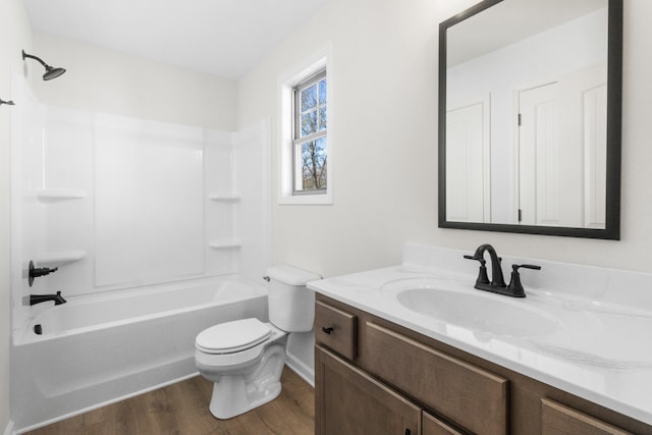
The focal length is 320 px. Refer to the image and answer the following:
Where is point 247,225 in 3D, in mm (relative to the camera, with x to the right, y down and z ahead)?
(-765, 79, 3102)

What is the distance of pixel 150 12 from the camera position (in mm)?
2168

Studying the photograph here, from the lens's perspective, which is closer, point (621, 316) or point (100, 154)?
point (621, 316)

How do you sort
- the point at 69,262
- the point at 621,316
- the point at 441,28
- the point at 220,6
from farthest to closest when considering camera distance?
the point at 69,262 → the point at 220,6 → the point at 441,28 → the point at 621,316

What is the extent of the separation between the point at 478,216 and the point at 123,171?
2.81m

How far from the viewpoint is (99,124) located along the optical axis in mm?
2627

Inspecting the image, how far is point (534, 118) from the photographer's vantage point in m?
1.11

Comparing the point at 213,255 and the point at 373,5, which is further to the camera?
the point at 213,255

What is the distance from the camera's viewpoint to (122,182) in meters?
2.76

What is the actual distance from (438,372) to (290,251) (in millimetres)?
1751

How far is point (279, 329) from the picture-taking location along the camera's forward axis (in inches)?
84.4

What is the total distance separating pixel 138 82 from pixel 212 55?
27.3 inches

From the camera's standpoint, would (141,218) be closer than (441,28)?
No

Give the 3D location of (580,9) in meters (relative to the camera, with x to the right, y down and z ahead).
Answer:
(0.81, -0.66, 1.02)

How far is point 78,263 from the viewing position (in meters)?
2.56

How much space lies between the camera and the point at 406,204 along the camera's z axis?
1.56m

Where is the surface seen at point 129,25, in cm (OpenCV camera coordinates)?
(-143, -139, 233)

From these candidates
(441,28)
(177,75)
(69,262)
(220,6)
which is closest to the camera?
(441,28)

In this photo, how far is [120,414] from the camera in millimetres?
1898

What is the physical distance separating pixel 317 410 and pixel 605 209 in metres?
1.20

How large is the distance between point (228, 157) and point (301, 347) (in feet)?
6.66

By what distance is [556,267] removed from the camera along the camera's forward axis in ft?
3.46

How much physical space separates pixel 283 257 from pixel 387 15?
1748 millimetres
